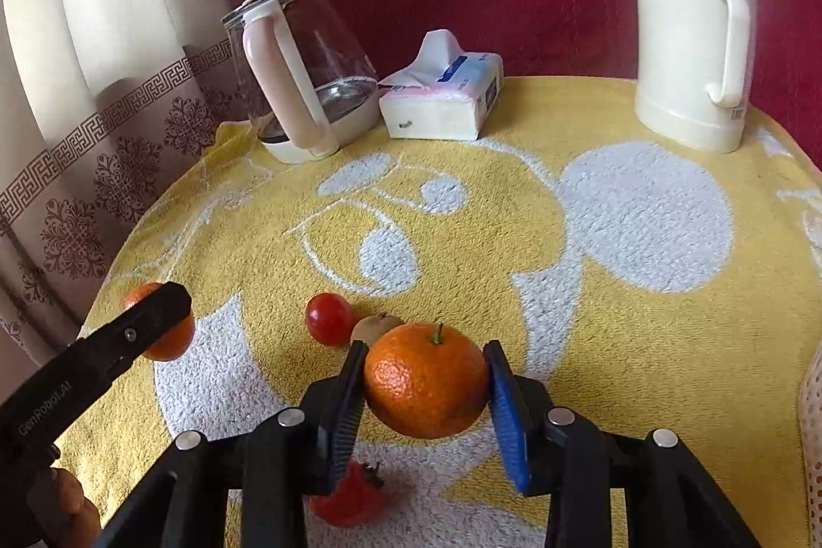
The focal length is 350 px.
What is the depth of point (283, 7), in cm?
24.7
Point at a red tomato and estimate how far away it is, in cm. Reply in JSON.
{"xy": [329, 315], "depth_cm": 17.6}
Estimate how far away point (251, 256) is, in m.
0.254
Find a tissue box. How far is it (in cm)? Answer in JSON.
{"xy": [444, 94], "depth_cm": 28.0}
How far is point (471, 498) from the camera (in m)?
0.119
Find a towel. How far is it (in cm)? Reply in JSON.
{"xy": [649, 276], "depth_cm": 16.8}
